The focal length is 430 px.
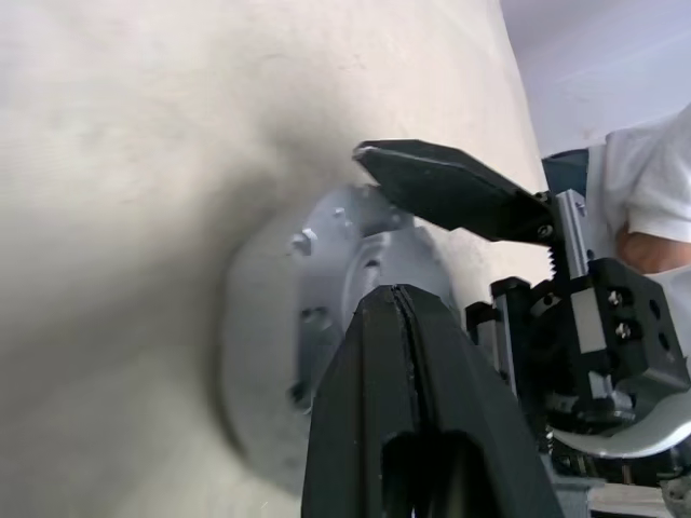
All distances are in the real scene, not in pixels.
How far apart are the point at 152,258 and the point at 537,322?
132 mm

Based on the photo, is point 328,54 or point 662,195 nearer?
point 328,54

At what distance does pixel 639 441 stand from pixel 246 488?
0.412 feet

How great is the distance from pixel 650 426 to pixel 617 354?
0.031m

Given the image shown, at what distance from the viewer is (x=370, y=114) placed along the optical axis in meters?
0.225

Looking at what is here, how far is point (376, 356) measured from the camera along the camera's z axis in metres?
0.068

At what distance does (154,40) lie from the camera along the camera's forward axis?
12.6cm

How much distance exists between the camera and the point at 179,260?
0.115m

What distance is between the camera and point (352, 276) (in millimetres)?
122

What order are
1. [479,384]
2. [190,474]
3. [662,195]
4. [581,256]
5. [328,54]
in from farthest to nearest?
[662,195] > [328,54] > [581,256] > [190,474] > [479,384]

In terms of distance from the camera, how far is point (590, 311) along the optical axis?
0.137 meters

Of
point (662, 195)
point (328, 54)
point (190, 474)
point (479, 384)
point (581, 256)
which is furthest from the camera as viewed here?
point (662, 195)

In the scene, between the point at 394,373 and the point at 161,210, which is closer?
the point at 394,373

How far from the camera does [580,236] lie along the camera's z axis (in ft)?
0.486

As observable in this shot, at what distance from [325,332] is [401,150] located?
6.0cm

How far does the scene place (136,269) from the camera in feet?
0.345

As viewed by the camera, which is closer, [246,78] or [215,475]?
[215,475]

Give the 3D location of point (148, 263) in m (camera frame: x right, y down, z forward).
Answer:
(-0.050, 0.001, 0.108)

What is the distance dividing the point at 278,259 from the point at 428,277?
63 mm

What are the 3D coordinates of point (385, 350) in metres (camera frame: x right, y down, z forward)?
(0.007, 0.015, 0.069)

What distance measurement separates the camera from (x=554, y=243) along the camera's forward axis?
15.5 cm

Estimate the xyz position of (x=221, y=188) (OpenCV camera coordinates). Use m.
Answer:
(-0.039, -0.023, 0.134)

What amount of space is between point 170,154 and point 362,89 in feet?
0.438
